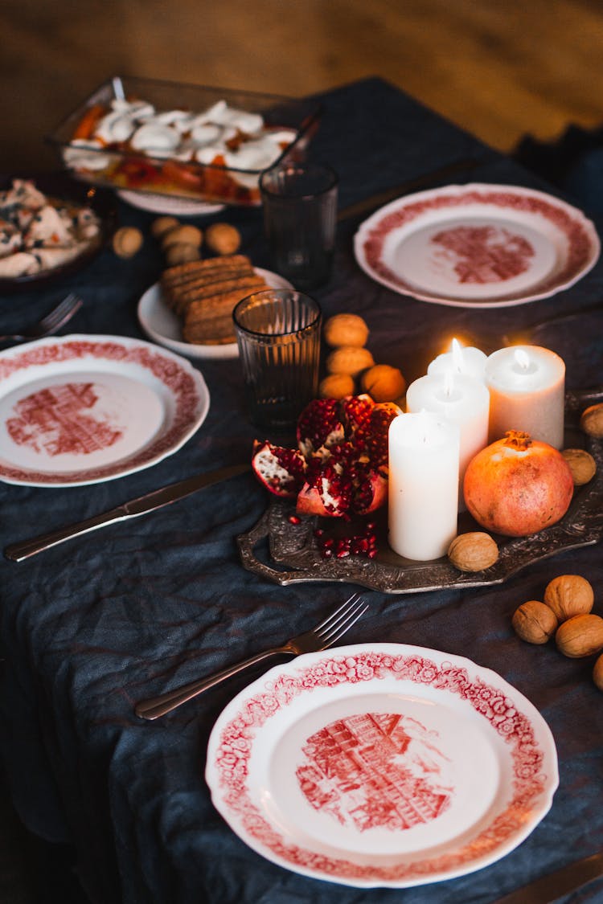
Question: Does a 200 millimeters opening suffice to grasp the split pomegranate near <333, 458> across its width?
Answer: Yes

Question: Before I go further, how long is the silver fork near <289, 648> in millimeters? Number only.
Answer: 186

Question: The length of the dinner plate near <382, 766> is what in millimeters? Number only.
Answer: 235

